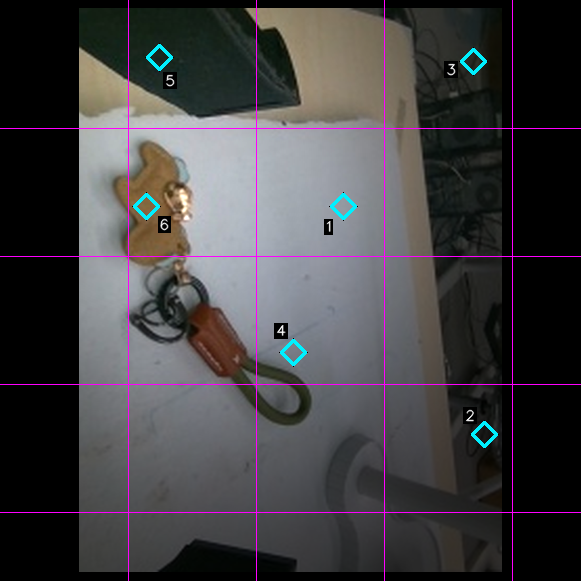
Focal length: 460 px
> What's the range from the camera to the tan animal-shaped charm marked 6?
21.1 cm
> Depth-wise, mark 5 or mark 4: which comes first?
mark 5
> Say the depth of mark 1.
32.8 cm
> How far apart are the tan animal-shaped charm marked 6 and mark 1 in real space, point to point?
15.8 cm
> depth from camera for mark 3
209.6 cm
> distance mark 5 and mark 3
244.6 cm
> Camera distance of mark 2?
227.1 cm
